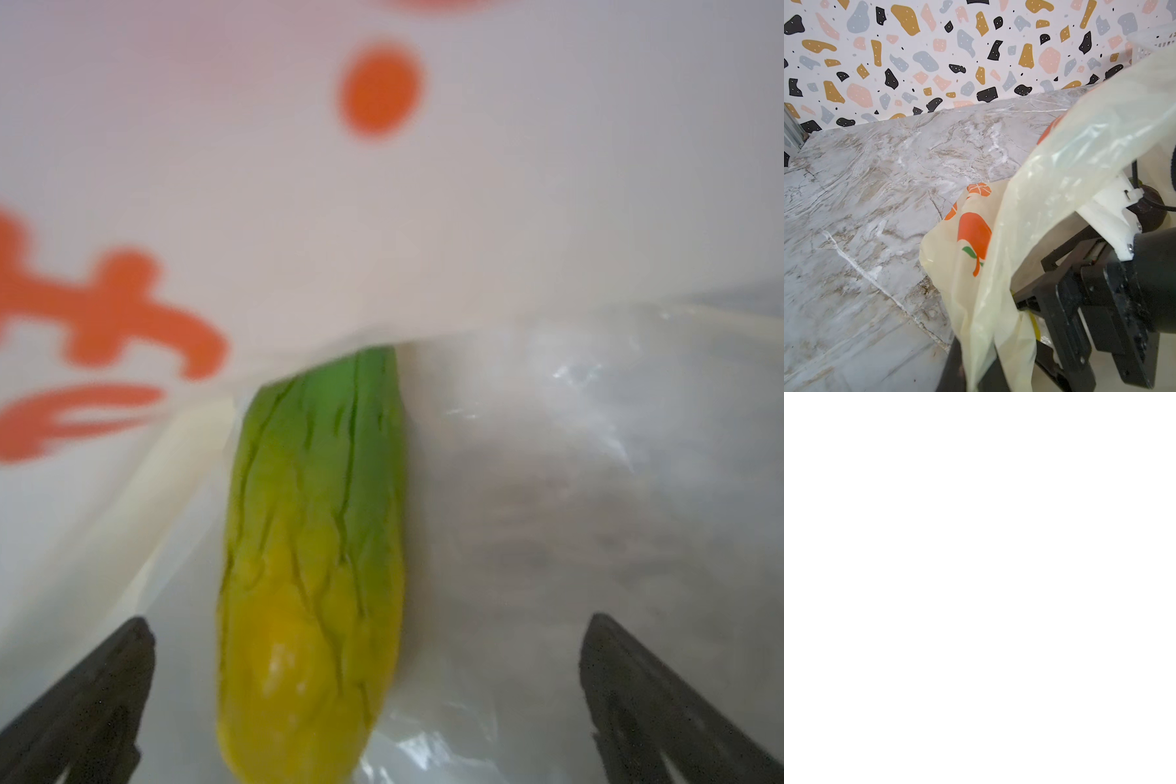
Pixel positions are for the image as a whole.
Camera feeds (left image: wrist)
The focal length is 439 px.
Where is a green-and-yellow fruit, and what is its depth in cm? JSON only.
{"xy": [314, 544], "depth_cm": 11.0}
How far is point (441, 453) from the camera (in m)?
0.143
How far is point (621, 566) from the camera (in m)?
0.113
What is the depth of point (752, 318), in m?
0.115
